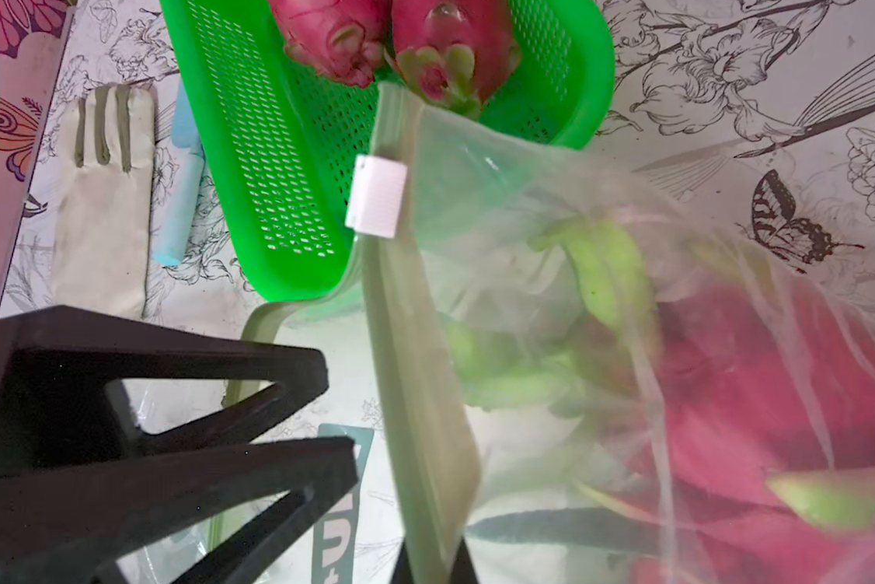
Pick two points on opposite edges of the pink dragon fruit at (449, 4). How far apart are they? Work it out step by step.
True size ≈ 7.7 cm
Edge pixels: (392, 4), (508, 4)
Size in the image = 508 - 392 = 116 px
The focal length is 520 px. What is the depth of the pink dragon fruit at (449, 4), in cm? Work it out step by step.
Depth = focal length × true size / size in the image = 520 × 7.7 / 116 = 34.5 cm
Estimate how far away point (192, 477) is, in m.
0.111
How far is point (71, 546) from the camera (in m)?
0.093
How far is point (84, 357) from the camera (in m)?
0.131
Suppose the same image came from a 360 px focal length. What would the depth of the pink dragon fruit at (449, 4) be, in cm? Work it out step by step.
Depth = focal length × true size / size in the image = 360 × 7.7 / 116 = 23.9 cm
